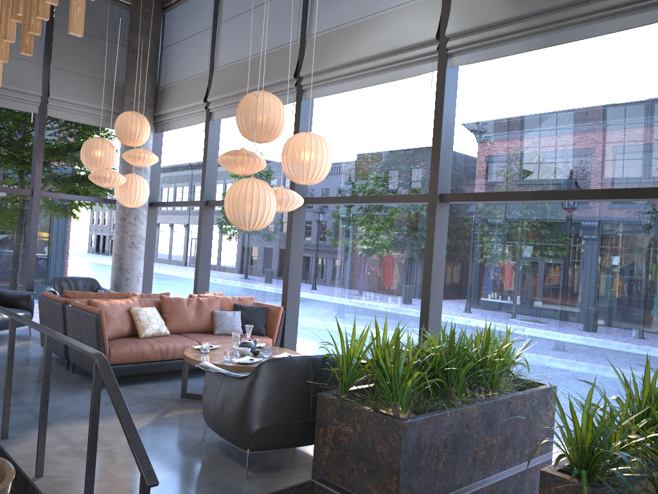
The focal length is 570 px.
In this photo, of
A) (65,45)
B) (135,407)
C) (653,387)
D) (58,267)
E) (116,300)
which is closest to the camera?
(653,387)

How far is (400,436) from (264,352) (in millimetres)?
2302

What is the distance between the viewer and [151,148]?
9.45 m

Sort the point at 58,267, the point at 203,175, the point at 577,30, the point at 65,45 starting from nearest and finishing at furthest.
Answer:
1. the point at 577,30
2. the point at 203,175
3. the point at 65,45
4. the point at 58,267

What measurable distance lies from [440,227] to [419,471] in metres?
2.60

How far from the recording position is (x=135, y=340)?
5688 millimetres

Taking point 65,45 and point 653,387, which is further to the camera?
point 65,45

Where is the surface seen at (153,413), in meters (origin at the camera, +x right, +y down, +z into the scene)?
(-1.44, 1.37, 4.68)

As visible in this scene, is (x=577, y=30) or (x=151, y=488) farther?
(x=577, y=30)

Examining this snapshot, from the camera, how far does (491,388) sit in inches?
151

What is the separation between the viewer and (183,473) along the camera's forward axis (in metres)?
3.53

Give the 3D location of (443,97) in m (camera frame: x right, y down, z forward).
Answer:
(1.05, -1.38, 5.25)

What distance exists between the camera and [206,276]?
8.35 metres

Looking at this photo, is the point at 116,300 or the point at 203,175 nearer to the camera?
the point at 116,300

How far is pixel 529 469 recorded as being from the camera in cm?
408

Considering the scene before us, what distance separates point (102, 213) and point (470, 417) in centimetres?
5844

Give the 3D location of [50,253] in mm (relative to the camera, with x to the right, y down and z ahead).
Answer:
(-8248, 200, 16872)

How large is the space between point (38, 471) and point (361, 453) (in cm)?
188

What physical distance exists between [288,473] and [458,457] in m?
1.08

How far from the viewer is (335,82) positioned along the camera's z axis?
6383mm

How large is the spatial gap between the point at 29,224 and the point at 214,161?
10.0 ft

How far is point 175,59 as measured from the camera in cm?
918

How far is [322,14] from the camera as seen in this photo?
6583 mm
